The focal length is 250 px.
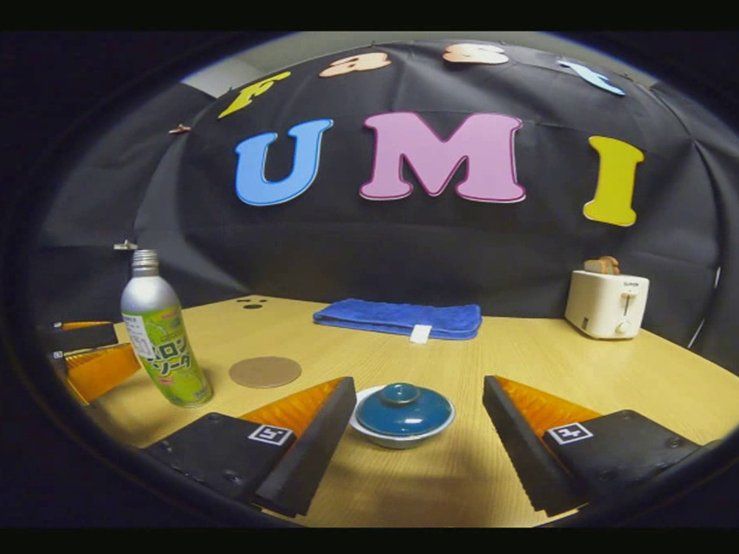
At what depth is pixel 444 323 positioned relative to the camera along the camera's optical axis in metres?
0.49

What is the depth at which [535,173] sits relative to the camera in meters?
0.41

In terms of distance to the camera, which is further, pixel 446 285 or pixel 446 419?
pixel 446 285

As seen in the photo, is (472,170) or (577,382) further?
(472,170)

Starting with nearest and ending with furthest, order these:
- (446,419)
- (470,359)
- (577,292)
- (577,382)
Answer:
(446,419) → (577,382) → (470,359) → (577,292)

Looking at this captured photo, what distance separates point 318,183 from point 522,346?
62.1 centimetres

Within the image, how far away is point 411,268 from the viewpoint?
0.58 m

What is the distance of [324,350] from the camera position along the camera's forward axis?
1.227 ft

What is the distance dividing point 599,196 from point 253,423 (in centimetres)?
73.4

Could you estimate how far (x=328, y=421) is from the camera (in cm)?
9.3

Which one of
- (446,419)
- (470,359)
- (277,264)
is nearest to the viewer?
(446,419)

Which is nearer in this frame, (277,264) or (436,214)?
(436,214)

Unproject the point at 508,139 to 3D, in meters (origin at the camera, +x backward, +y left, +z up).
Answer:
(-0.400, -0.286, 0.373)

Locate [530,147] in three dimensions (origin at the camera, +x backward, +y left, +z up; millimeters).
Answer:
(-389, -340, 362)

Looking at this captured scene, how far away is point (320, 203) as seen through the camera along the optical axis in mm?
593

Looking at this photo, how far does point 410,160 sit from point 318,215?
0.27 metres

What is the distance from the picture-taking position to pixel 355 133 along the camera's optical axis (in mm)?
503

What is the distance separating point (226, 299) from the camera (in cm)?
68.7

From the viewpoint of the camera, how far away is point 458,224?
51.6 cm

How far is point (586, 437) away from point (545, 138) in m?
0.65

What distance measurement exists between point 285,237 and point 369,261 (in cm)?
25.9

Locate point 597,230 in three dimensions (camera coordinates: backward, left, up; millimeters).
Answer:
(-393, -549, 157)

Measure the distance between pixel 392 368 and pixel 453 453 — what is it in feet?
0.60
